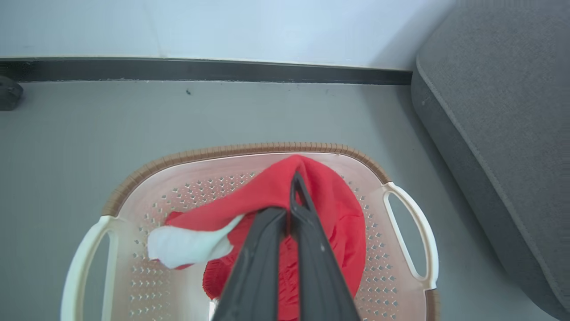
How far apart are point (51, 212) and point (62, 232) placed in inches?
1.41

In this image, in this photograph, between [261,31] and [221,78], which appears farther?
[221,78]

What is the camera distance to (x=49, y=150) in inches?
12.89

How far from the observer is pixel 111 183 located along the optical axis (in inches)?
12.93

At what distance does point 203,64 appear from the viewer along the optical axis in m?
0.423

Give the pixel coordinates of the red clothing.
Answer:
(329, 209)

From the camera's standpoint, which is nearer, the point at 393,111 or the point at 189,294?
the point at 189,294

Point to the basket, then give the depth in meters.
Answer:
[222, 152], 0.229 meters

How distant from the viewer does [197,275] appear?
0.299 metres

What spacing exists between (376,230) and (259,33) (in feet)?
1.292

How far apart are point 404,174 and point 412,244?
146 mm

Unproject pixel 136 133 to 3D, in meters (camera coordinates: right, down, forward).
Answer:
(-0.265, -0.066, 0.371)

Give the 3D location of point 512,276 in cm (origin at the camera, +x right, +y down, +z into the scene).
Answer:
(39.0, 18.2, 34.7)

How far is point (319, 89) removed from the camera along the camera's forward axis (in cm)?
51.3

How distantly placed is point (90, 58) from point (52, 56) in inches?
2.44

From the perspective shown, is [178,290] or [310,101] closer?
[178,290]

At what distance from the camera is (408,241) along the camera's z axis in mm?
396

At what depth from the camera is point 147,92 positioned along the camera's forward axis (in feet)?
1.351

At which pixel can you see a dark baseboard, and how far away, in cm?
[200, 70], 43.2 cm

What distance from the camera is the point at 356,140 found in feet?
1.546
